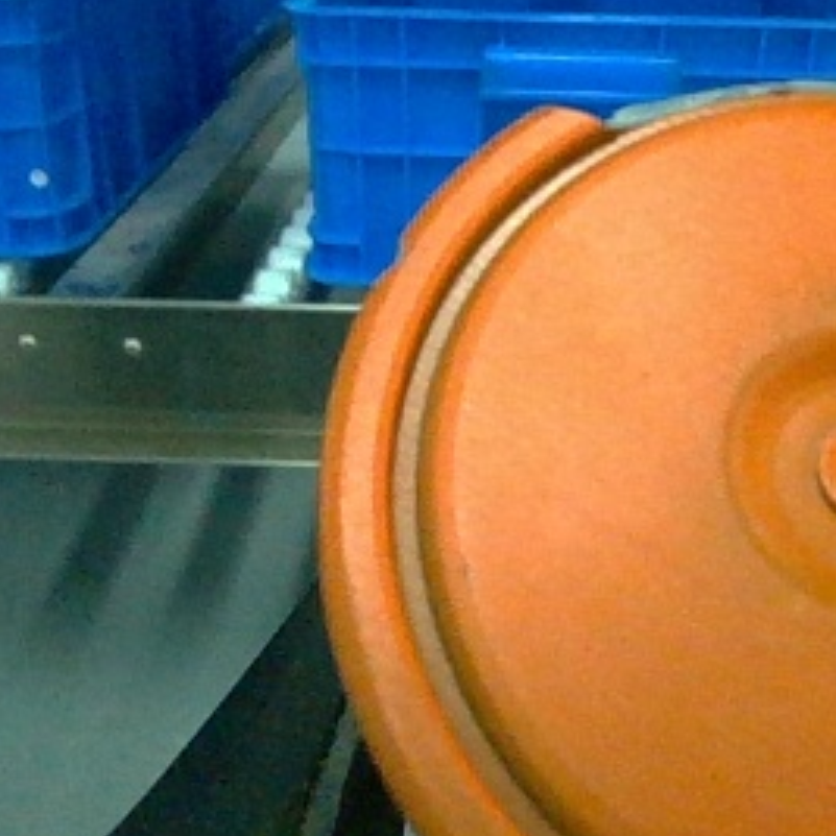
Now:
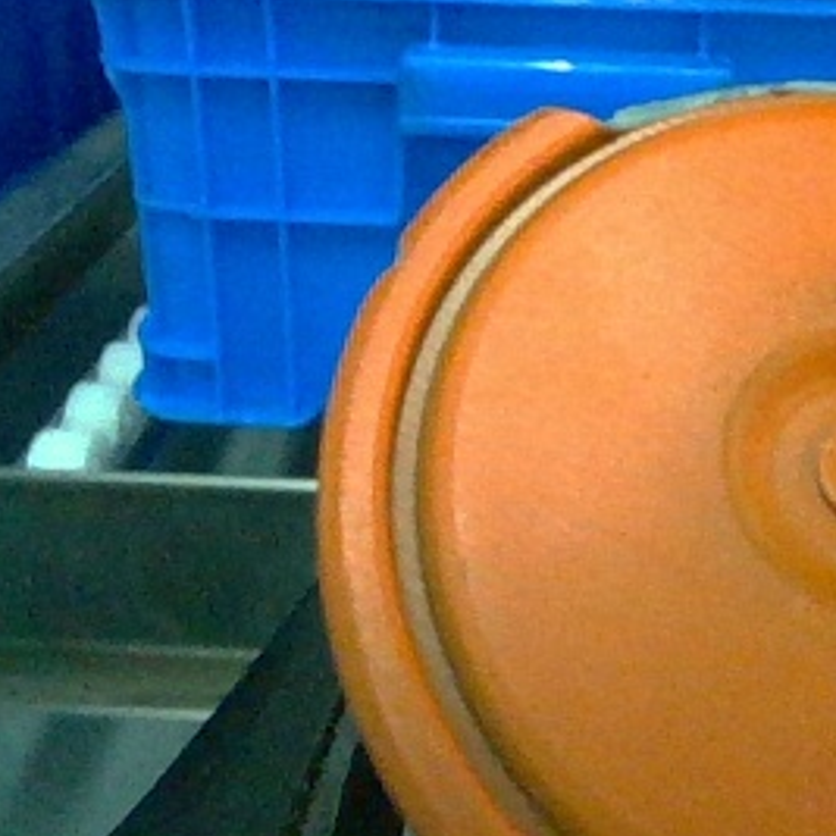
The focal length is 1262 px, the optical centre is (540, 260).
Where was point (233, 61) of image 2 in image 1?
[379, 57]
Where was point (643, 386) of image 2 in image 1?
moved
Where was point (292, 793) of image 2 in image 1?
on the gripper
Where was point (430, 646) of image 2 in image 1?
moved
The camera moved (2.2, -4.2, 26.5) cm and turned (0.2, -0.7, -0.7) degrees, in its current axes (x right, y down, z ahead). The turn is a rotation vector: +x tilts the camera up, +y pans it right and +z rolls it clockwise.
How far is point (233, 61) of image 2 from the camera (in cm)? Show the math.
Same point in image 1: (379, 57)
Lens distortion: small
Without the rotation = (379, 57) rotated by (-0.2, 0.7, 0.7) degrees = (397, 60)
Parallax in x = 397 − 233 = 164 px
Pixels from centre = 397 − 540 = -143 px
Depth = (focal length × move right − pixels from centre × move ahead) ÷ parallax = (1262 × 2.2 − (-143) × 26.5) ÷ 164 = (2776.4 − (-3789.5)) ÷ 164 = 6565.9 ÷ 164 = 40.0 cm
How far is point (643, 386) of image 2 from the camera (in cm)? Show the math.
Same point in image 1: it moved, so can't triangulate
Depth ≈ 6.6 cm
